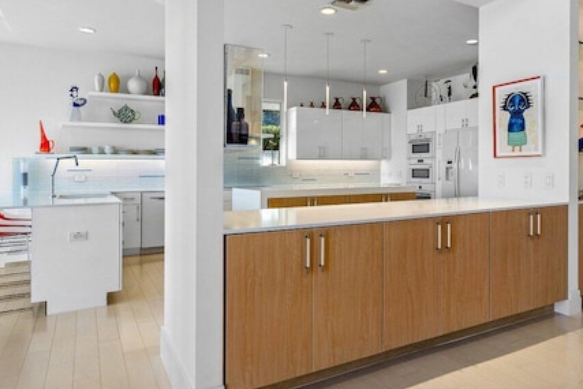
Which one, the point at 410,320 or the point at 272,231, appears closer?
the point at 272,231

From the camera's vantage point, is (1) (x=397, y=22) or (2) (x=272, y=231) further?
(1) (x=397, y=22)

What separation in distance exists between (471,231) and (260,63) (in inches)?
75.5

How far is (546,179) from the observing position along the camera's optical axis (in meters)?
3.21

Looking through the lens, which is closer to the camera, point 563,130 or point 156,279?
point 563,130

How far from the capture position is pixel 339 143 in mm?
7104

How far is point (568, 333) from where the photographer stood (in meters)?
2.80

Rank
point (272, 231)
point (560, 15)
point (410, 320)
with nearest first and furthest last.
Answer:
1. point (272, 231)
2. point (410, 320)
3. point (560, 15)

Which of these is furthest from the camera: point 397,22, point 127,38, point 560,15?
point 127,38

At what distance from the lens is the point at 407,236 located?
2433 mm

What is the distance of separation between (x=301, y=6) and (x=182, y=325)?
125 inches

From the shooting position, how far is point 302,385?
7.62 feet

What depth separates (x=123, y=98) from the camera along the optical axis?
6281 mm

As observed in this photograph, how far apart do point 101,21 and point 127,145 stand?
2005mm

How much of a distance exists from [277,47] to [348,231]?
3.92 metres

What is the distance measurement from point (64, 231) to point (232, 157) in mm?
3484

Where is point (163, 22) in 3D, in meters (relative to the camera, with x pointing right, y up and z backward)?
(-1.35, 1.85, -4.76)

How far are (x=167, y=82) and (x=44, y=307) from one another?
2.32 meters

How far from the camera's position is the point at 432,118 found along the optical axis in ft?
21.2

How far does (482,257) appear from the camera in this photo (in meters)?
2.72

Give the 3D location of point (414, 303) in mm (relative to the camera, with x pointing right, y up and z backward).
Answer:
(728, -642, -2477)

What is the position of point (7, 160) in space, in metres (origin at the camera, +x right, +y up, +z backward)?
(-3.50, 0.44, -5.84)

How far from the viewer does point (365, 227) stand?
231 centimetres
